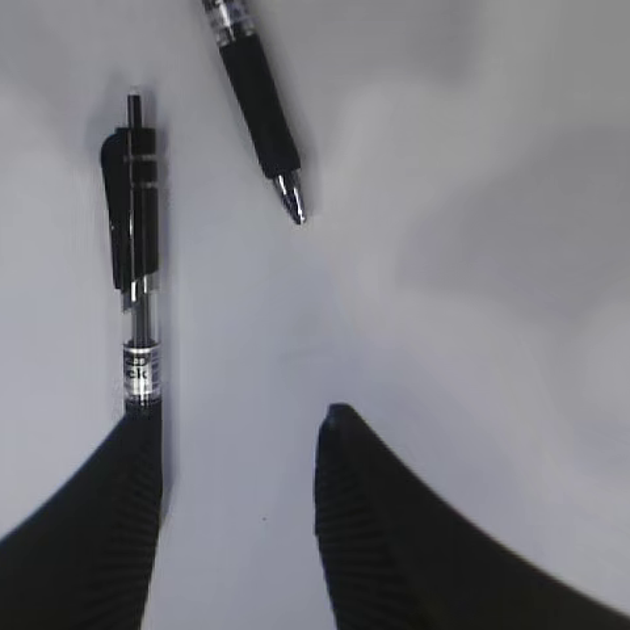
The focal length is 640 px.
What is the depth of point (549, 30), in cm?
18.0
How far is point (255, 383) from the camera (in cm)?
21.0
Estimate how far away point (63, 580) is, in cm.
6.8
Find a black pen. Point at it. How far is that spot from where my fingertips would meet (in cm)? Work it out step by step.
Where the fingertips would meet: at (234, 425), depth ~ 12.1 cm
Black pen: at (242, 51), depth ~ 17.7 cm
Forward = object depth - fingertip depth = 17.7 - 12.1 = 5.6 cm
Right of the fingertips ~ 0.2 cm
Down from the fingertips ~ -9.1 cm
Total distance = sqrt(forward**2 + right**2 + down**2) = sqrt(5.6**2 + 0.2**2 + (-9.1)**2) = 10.7 cm
